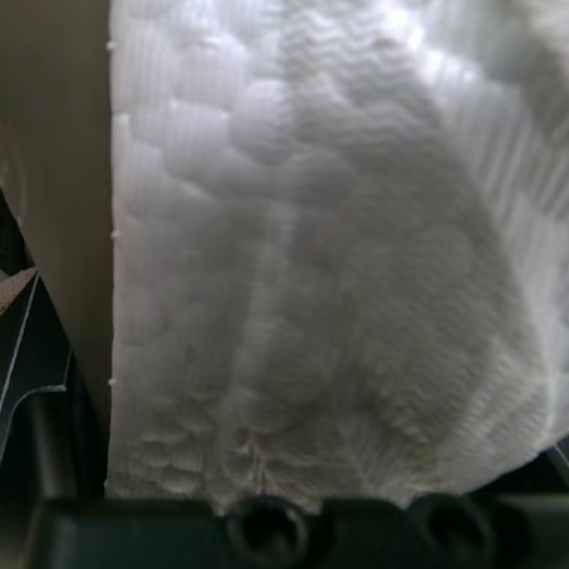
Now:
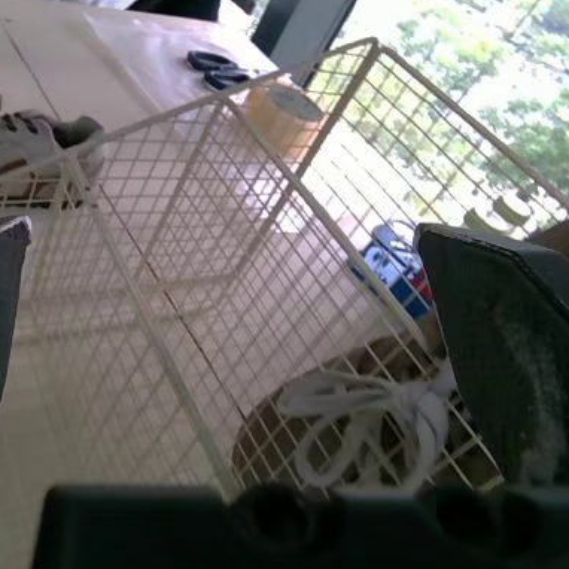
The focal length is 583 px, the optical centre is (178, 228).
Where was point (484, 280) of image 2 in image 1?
on the gripper
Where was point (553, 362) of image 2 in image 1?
on the gripper
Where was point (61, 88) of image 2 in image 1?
out of view
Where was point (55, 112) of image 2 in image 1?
out of view
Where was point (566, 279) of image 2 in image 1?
on the gripper
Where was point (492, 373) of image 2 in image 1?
on the gripper
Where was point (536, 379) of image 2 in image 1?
on the gripper
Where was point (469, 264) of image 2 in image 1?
on the gripper
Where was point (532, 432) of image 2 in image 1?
on the gripper
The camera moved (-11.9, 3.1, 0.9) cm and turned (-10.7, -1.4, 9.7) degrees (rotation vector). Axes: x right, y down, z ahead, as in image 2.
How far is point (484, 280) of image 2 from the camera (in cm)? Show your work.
Match in image 1: it moves with the camera, so can't triangulate
Depth by eye ~ 8.0 cm
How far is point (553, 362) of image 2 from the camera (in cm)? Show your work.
Match in image 1: it moves with the camera, so can't triangulate
Depth by eye ~ 6.7 cm
